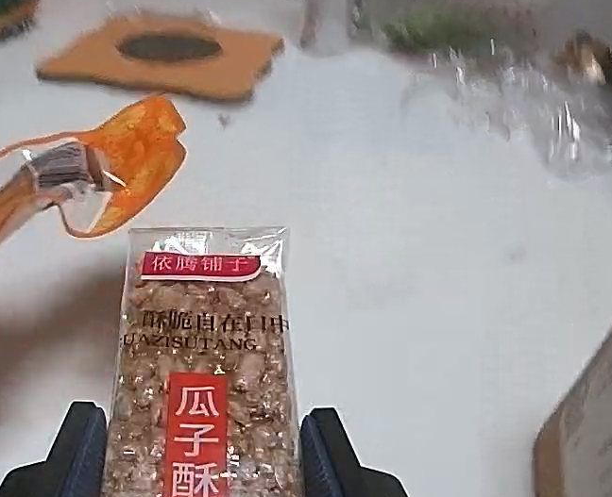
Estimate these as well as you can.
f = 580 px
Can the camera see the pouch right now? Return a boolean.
True
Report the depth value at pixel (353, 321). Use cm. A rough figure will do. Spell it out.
Twenty-seven centimetres
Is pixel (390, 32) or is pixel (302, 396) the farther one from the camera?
Pixel (390, 32)
